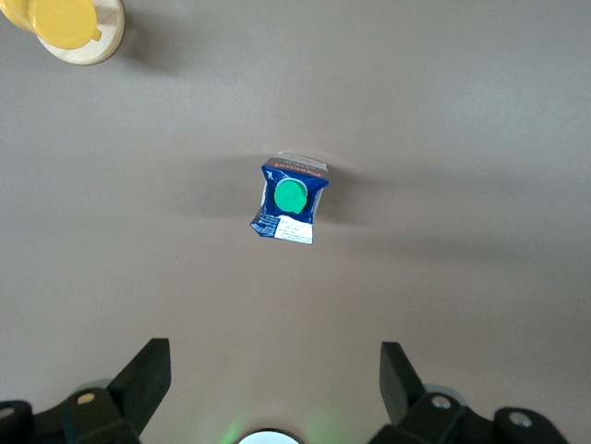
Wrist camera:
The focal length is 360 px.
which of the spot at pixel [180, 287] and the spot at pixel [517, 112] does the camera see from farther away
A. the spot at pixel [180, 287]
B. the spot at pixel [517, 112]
A
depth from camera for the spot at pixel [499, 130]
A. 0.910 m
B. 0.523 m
B
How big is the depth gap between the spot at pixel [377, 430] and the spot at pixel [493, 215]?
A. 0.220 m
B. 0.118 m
B
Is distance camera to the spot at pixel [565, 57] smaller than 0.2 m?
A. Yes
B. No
B
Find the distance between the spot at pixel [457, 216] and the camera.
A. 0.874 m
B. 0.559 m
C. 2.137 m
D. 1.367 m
B
